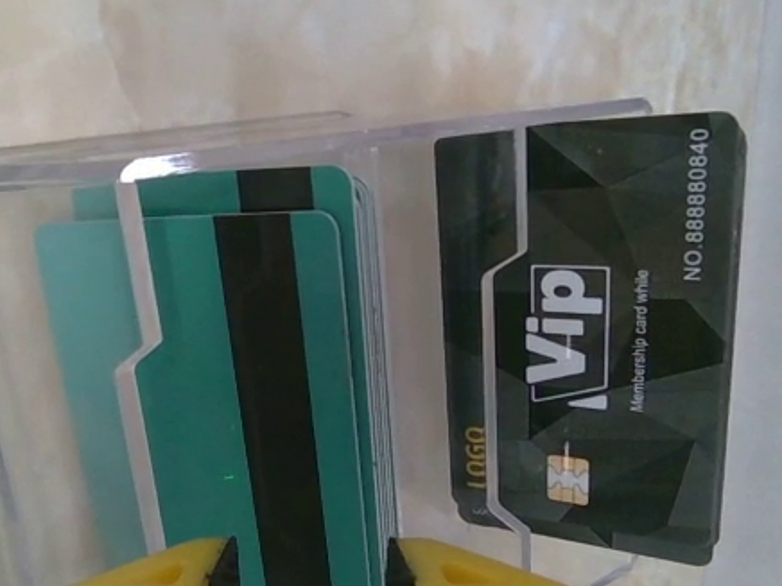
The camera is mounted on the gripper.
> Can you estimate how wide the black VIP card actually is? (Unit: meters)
0.05 m
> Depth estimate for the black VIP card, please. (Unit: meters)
0.14 m
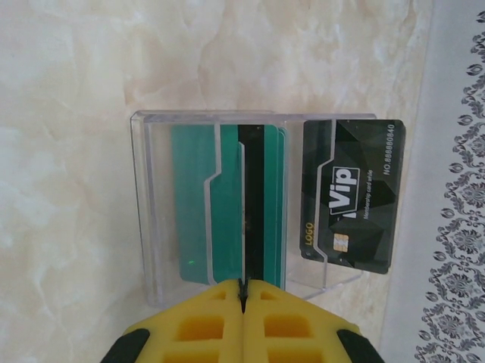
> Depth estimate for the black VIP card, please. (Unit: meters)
0.17 m
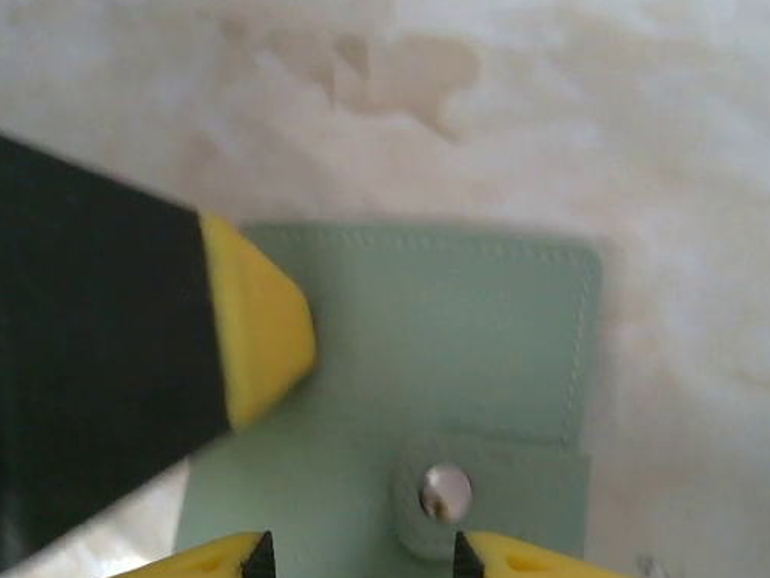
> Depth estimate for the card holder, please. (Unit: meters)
0.13 m
